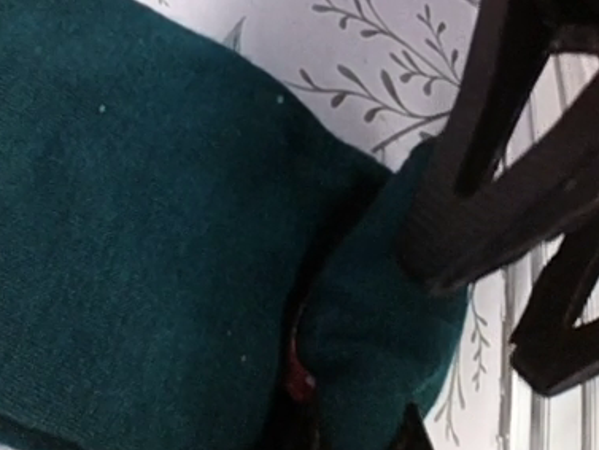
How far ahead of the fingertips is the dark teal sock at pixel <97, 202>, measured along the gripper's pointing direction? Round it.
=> about 1 centimeter
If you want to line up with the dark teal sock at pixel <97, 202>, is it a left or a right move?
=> left
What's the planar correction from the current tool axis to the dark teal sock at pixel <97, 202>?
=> 4.3 cm left; 4.3 cm up
